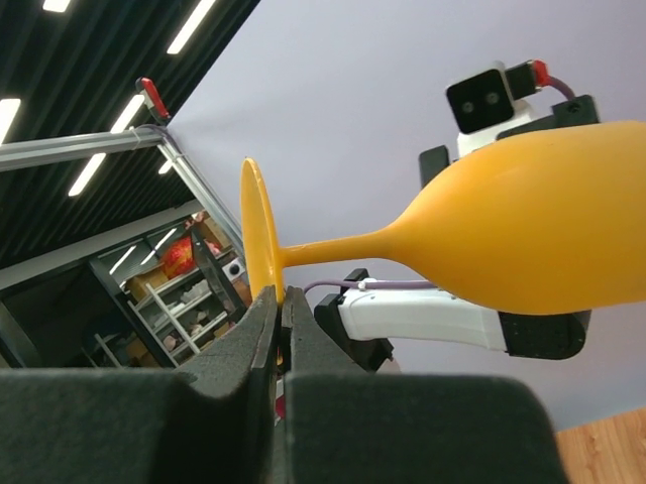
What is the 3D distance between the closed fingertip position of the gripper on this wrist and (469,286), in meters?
0.07

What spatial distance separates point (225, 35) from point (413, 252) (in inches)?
130.42

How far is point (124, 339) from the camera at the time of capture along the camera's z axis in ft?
14.38

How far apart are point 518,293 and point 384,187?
653mm

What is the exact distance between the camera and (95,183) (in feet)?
11.96

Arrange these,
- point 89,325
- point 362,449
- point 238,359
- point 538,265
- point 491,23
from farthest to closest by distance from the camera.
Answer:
1. point 89,325
2. point 491,23
3. point 538,265
4. point 238,359
5. point 362,449

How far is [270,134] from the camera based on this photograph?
86.2cm

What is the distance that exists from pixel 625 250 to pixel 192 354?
4.55m

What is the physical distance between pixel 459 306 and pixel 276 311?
335 millimetres

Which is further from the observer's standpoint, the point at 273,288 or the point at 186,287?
the point at 186,287

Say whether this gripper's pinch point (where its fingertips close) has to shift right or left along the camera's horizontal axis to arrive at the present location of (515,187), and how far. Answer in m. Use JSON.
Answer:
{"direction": "right", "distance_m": 0.083}

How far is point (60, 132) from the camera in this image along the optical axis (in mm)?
2628

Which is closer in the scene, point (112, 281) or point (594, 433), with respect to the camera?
point (594, 433)

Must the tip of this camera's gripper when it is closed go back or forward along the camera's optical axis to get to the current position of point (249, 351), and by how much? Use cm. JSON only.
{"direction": "back", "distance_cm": 6.0}

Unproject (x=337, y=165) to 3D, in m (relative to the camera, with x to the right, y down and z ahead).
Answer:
(0.027, -0.145, 0.826)

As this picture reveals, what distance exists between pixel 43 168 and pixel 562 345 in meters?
3.48

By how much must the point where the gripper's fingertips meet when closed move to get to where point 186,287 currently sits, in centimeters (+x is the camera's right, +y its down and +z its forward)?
(-144.1, 46.8, 439.4)

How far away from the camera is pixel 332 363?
0.270 feet

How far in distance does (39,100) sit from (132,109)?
2.375ft

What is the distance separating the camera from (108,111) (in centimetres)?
281.4

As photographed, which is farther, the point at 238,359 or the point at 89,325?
the point at 89,325

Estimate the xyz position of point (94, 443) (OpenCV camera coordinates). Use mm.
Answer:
(-16, 14, 30)

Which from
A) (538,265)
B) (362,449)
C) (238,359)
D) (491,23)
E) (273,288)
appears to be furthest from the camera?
(491,23)

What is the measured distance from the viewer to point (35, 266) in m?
3.89

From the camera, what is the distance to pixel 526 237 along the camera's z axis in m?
0.16

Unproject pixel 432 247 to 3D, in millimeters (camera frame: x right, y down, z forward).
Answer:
(41, 2, 165)

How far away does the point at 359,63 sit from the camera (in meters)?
0.75
